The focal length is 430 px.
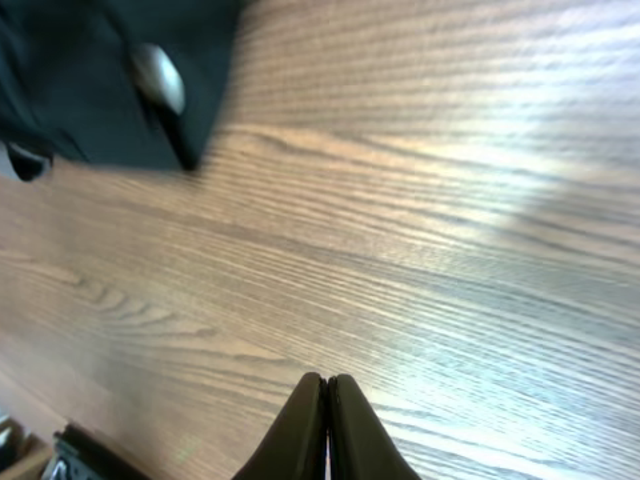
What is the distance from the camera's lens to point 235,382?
13.86 inches

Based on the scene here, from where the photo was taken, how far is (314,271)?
290mm

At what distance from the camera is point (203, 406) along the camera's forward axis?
380mm

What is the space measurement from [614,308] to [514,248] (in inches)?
2.08

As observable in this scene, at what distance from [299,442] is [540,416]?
0.724ft

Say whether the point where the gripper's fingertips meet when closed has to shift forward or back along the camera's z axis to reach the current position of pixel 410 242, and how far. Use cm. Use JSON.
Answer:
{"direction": "forward", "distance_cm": 15.6}

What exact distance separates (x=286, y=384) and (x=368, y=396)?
6.8 cm

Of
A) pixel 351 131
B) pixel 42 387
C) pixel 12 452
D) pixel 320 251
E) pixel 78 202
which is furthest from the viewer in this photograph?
pixel 12 452

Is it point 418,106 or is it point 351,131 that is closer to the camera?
point 418,106

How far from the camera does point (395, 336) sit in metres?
0.268

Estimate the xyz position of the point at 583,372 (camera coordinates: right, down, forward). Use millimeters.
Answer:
(135, 68, 218)

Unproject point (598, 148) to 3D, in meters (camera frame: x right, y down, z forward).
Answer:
(0.128, -0.042, 0.195)

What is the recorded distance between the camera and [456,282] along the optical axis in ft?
0.793

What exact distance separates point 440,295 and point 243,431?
0.707ft

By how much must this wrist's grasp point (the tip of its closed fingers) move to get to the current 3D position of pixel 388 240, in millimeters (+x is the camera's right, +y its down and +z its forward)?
(40, -34, 163)

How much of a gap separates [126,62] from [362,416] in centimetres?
32.8

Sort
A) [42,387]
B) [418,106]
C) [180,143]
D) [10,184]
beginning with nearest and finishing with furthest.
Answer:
[418,106] < [180,143] < [10,184] < [42,387]

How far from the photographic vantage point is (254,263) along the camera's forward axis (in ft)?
1.034

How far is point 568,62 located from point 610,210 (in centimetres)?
7.1

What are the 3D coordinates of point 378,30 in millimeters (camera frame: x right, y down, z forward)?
(32, -115, 235)

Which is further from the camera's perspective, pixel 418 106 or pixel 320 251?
pixel 320 251

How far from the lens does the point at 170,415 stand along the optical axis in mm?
409

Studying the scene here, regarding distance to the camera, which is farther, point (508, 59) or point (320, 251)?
point (320, 251)

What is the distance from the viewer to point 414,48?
0.227 m

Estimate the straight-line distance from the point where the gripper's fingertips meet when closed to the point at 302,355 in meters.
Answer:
0.221

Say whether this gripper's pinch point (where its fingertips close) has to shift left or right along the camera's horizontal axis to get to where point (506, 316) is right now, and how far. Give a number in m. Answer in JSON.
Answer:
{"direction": "right", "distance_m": 0.100}

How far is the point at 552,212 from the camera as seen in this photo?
0.210 meters
